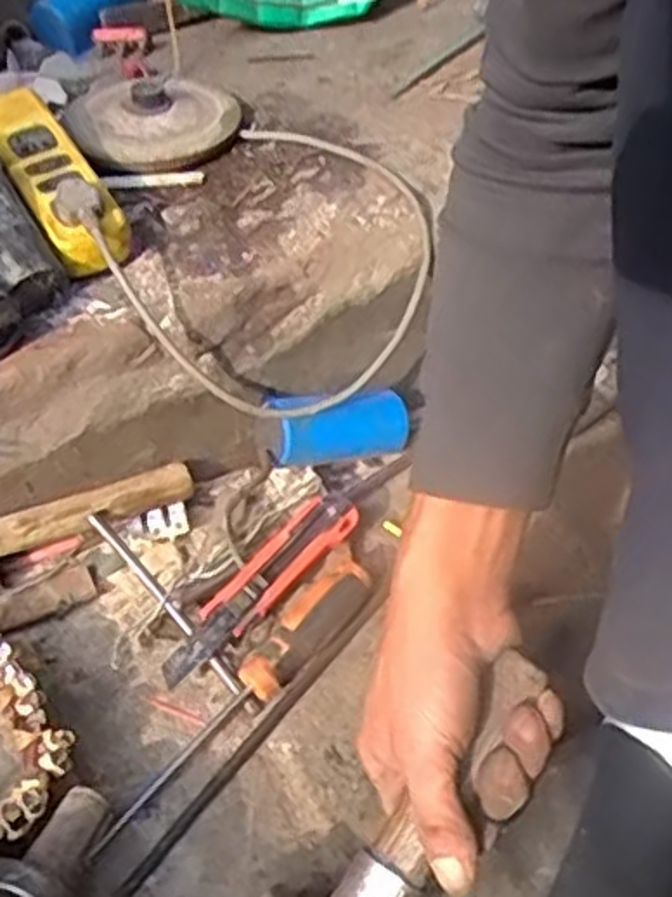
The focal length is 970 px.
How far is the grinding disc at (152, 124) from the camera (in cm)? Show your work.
Edge pixels: (63, 123), (243, 118)
Real size across the view: about 14.7 cm
Size in the image = sqrt((243 - 63)^2 + (123 - 118)^2) = 180 px
Distance = focal length * real size / size in the image = 970 * 14.7 / 180 = 79.2 cm
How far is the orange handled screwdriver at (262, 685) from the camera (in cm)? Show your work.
Edge pixels: (361, 565), (96, 854)
Real size across the view: about 23.9 cm
Size in the image = sqrt((361 - 96)^2 + (854 - 565)^2) = 392 px
Distance = focal length * real size / size in the image = 970 * 23.9 / 392 = 59.1 cm
